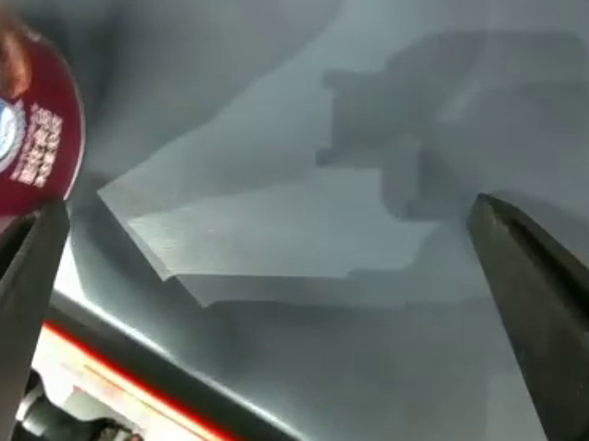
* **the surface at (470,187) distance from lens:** 145mm
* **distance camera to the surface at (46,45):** 131mm
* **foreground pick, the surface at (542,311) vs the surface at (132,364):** The surface at (542,311)
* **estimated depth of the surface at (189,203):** 138mm
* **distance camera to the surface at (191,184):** 139mm
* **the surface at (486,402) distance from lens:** 140mm
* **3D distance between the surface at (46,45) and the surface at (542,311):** 131mm
